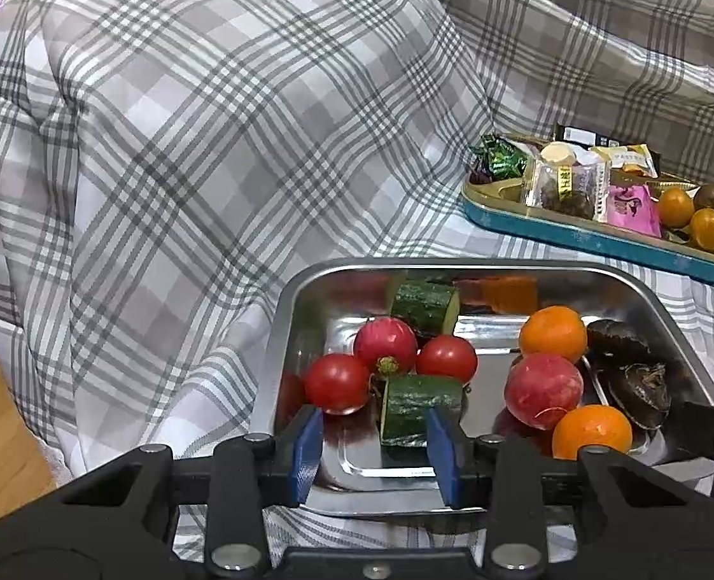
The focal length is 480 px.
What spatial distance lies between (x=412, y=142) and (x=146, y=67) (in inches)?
9.90

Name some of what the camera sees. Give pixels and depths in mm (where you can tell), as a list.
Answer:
- cherry tomato (337, 382): 237 mm
- cucumber chunk (415, 407)
- radish (385, 344): 250 mm

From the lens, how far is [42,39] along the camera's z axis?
24.7cm

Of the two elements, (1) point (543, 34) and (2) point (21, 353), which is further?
(1) point (543, 34)

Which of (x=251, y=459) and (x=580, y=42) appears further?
(x=580, y=42)

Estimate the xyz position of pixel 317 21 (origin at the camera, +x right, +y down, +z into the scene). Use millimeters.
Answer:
(-36, -232, 366)

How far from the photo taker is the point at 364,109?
0.388m

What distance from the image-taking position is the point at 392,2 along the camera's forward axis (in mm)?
434

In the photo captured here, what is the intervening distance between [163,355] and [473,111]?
429mm

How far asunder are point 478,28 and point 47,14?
1.553ft

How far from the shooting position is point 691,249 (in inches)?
13.24

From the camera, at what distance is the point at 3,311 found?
326 millimetres

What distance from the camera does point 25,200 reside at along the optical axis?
0.275 metres

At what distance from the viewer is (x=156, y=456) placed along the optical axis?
8.9cm

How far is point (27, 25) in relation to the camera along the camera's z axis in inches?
9.76

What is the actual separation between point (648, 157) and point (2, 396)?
149.4 centimetres

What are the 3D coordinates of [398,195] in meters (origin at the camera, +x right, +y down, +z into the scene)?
(0.037, -0.085, 0.421)

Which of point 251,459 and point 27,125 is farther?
point 27,125
